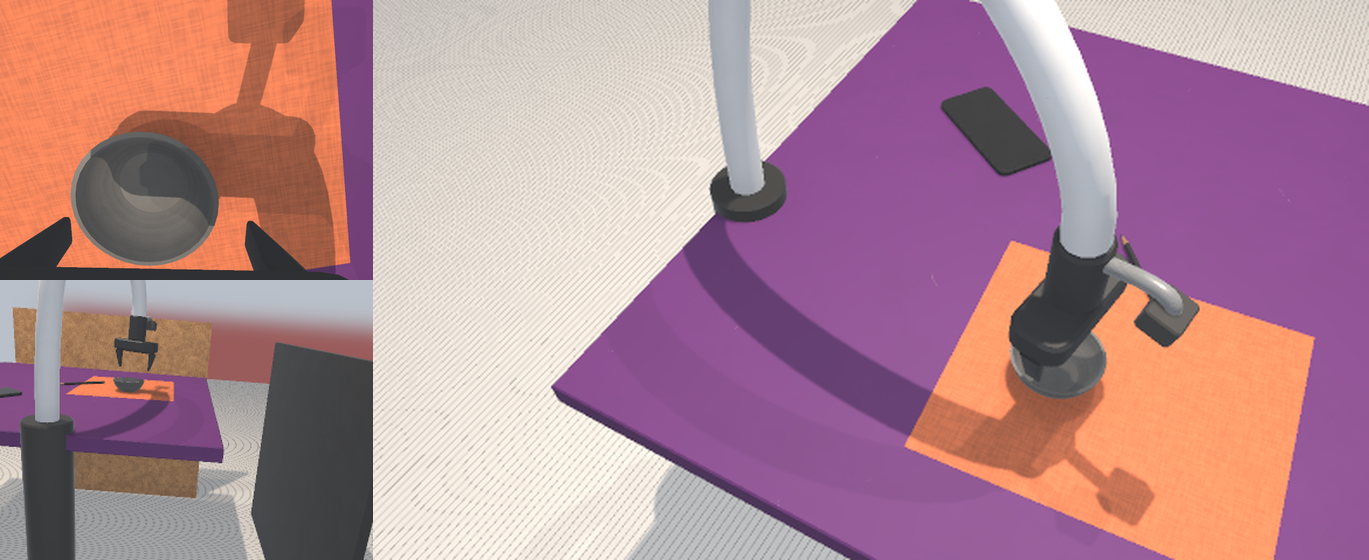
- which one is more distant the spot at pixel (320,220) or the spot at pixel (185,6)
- The spot at pixel (320,220).
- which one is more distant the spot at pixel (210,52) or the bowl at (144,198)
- The bowl at (144,198).
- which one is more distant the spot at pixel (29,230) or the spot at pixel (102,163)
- The spot at pixel (29,230).
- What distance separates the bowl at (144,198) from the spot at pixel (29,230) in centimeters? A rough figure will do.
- 10 cm.
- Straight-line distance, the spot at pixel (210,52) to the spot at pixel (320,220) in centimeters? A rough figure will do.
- 15 cm.
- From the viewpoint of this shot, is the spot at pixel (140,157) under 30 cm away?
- Yes.
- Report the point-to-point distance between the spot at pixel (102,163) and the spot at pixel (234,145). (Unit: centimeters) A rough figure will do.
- 9 cm.
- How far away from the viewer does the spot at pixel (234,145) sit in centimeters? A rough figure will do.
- 18 cm.
